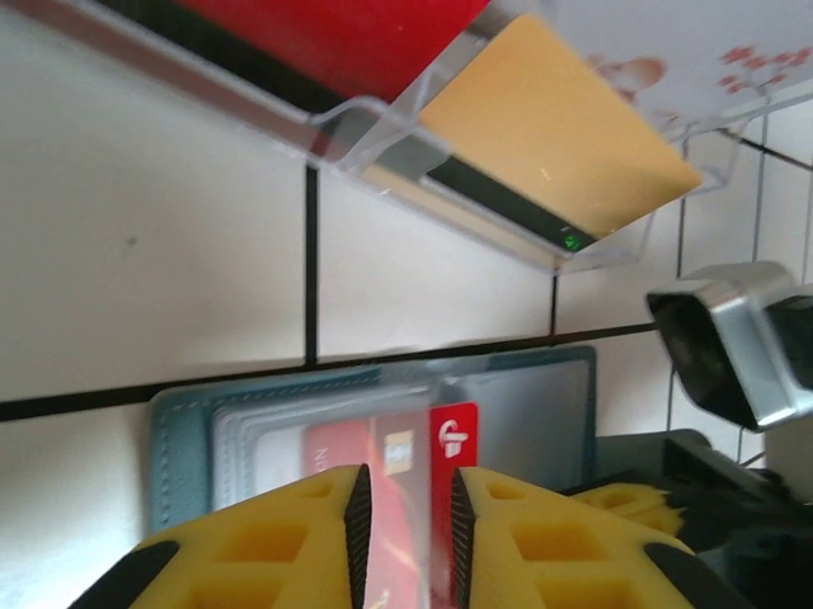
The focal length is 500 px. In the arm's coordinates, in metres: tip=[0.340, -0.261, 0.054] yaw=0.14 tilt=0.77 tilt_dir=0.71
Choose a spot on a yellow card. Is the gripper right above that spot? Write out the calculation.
Yellow card: at (546, 127)
Going straight down, the gripper lands at: (324, 443)
Offset right in the image ≈ 0.046 m
Offset up in the image ≈ 0.075 m
Image right, in the arm's axes = (cos(yaw), sin(yaw)) = (cos(0.14), sin(0.14)) = (0.990, 0.140)
Image up, in the arm's axes = (-sin(yaw), cos(yaw)) = (-0.140, 0.990)
Move = offset right × image right + offset up × image up = 0.046 × (0.990, 0.140) + 0.075 × (-0.140, 0.990) = (0.035, 0.081) m
New position = tip + move = (0.340, -0.261) + (0.035, 0.081) = (0.375, -0.180) m
Distance to move = √(0.035² + 0.081²) = 0.088 m
Lined up (within 0.02 m)? 0.088 ≥ 0.02, so no
